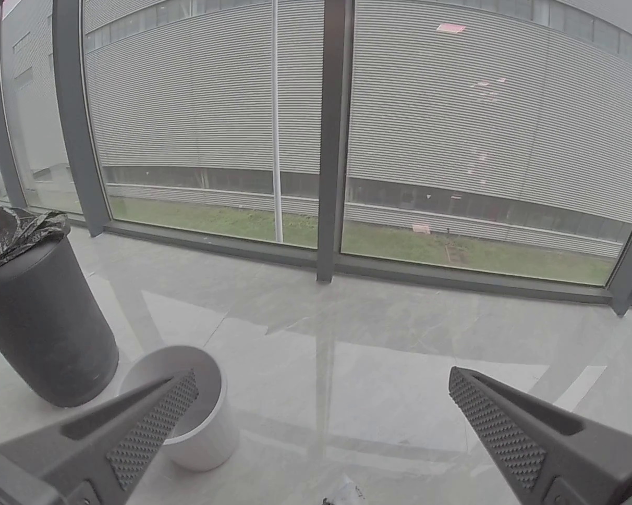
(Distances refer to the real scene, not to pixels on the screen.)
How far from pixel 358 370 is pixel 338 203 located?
57.1 centimetres

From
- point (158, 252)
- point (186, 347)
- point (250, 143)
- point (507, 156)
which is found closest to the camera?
point (186, 347)

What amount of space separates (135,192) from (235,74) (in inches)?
35.14

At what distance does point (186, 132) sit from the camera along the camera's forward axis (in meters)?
1.080

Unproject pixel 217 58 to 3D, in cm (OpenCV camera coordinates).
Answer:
(-39.6, -77.0, 88.6)

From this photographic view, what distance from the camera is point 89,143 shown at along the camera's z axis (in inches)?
47.45

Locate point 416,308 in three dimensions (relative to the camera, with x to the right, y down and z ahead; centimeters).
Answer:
(39.4, 22.1, 101.1)

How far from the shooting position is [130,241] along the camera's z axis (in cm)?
135.0

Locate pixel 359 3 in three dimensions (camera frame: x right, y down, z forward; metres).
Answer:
(0.144, -0.819, 0.678)

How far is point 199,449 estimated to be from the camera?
1.362 feet

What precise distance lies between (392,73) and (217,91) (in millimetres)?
692

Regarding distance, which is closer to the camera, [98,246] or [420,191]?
[420,191]

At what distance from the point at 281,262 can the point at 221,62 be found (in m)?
0.895

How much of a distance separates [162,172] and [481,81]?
1.438 meters

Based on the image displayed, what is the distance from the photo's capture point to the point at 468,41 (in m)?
0.661

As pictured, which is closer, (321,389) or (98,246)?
(321,389)

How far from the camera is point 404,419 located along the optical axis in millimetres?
635

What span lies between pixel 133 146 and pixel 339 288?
1258mm

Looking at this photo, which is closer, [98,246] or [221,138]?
[221,138]

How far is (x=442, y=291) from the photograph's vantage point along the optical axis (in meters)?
1.100

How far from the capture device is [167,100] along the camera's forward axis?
3.342 feet

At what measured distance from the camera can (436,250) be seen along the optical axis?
1.099 meters

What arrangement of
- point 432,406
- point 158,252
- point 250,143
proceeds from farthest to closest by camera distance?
point 158,252, point 250,143, point 432,406
